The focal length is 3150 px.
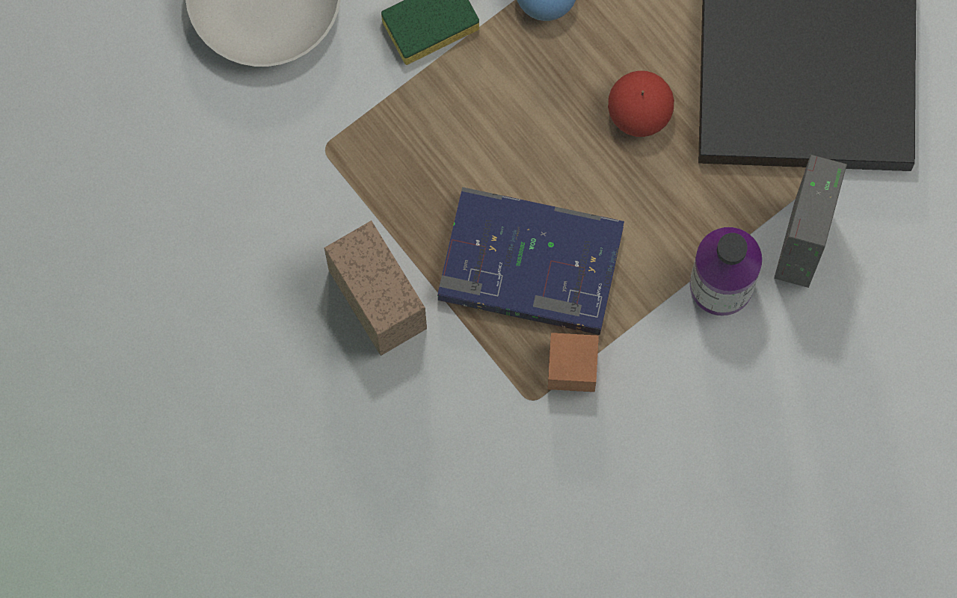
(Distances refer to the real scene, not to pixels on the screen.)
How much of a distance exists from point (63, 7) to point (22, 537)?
1.897ft

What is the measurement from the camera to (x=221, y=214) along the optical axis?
3338mm

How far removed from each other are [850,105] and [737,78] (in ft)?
0.40

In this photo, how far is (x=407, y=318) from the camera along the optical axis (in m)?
3.21

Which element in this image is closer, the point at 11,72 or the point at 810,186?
the point at 810,186

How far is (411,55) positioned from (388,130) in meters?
0.08

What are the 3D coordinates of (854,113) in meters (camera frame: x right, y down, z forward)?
(0.397, -0.195, 3.328)

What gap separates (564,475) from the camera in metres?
3.27

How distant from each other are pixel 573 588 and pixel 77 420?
545 millimetres

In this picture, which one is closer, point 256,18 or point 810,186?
point 810,186

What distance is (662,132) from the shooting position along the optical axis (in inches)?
132.16

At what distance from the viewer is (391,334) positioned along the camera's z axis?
323.8 centimetres

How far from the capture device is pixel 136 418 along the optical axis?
3285 millimetres

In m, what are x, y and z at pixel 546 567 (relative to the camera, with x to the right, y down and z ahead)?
(0.070, 0.277, 3.246)

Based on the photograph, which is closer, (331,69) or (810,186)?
(810,186)

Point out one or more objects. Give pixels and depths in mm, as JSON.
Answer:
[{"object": "book", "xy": [531, 261], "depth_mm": 3297}, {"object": "box", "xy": [810, 220], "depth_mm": 3157}]

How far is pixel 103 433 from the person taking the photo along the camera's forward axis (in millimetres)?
3282

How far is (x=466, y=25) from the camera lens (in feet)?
11.01
